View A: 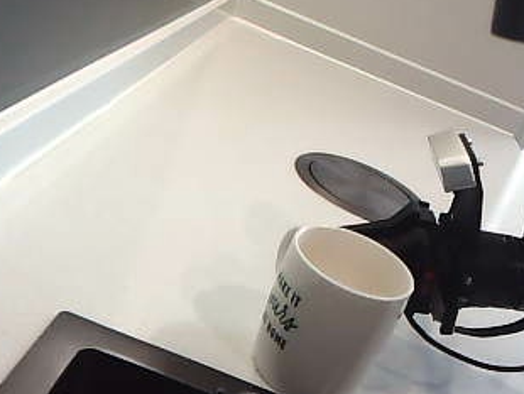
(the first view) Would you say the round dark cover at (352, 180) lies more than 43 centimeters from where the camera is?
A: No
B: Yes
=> B
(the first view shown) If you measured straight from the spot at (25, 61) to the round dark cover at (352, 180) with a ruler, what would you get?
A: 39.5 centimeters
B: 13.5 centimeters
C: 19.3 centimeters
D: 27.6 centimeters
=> A
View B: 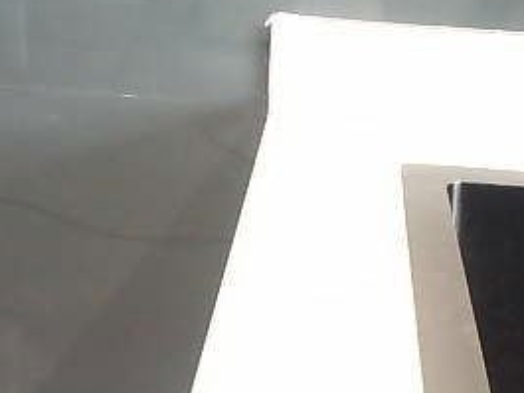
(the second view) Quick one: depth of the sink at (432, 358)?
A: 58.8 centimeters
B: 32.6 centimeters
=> B
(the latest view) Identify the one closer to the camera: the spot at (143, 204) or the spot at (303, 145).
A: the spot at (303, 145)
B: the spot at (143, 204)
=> A
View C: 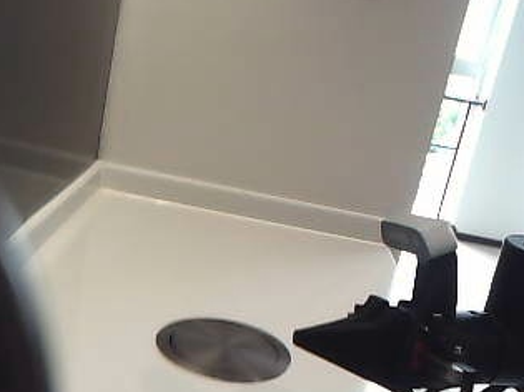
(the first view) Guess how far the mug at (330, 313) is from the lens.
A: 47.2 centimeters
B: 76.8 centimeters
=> A
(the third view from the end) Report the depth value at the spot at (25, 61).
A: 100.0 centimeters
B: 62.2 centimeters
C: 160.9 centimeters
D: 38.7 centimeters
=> B
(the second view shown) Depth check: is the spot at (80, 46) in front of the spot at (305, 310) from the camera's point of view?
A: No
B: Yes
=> A
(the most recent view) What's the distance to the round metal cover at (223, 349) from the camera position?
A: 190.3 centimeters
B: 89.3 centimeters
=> B
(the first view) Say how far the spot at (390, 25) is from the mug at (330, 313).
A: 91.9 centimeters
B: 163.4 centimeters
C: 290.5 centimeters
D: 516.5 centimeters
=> A
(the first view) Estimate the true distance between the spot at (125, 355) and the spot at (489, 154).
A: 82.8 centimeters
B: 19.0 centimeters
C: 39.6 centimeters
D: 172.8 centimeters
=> A
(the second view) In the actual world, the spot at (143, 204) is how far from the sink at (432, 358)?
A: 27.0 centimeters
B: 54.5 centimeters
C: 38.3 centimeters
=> C
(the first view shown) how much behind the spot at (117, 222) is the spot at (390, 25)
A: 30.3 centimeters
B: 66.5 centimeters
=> B
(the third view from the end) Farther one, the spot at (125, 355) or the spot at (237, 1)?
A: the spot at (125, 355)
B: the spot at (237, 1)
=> B
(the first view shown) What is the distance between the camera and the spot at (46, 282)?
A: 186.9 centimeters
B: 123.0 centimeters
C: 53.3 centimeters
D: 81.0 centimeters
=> C
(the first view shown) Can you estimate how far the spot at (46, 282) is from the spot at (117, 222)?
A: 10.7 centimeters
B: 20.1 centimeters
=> A
